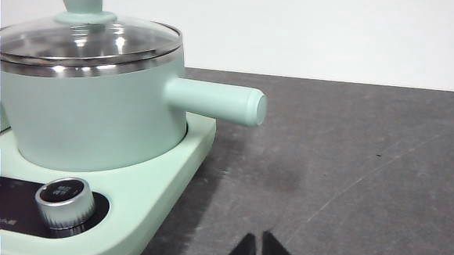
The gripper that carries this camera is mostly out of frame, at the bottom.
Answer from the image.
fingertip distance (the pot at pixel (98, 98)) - 20.0 cm
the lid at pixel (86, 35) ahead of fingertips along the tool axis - 18.6 cm
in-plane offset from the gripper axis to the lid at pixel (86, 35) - 13.2 cm to the left, 6.3 cm up
